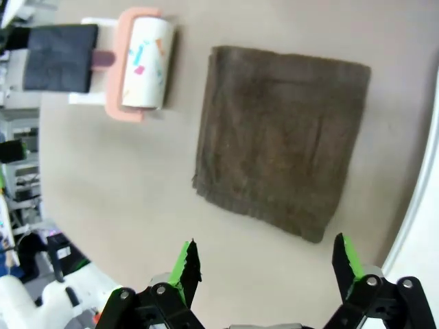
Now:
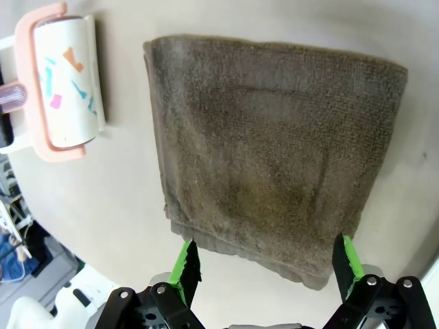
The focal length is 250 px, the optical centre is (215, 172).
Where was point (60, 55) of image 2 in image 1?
[152, 40]
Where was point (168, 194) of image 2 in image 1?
[201, 159]
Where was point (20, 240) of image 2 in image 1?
[12, 245]
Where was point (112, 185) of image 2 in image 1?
[149, 161]
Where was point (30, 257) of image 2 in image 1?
[18, 265]
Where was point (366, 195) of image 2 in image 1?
[350, 153]
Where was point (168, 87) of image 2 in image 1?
[221, 77]
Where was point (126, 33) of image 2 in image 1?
[197, 43]
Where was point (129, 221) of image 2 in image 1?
[154, 196]
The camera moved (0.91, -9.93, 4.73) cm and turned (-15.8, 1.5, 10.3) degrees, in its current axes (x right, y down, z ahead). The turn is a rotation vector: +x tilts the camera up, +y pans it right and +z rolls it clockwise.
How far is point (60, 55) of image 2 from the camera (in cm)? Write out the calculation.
Same point in image 1: (152, 40)
Lens distortion: too large to triangulate
Depth ≈ 14.2 cm
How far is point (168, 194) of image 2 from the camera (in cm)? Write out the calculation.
Same point in image 1: (201, 159)
Lens distortion: small
Without the rotation = (201, 159) rotated by (15.8, -1.5, -10.3) degrees = (185, 91)
Disparity in y = 91 − 194 = -103 px
Pixels from centre = 91 − 172 = -81 px
Depth = (focal length × move down − pixels from centre × move ahead) / disparity = (250 × (-9.93) − (-81) × 4.73) / (-103) = (-2482.5 − (-383.13)) / (-103) = -2099.37 / (-103) = 20.4 cm
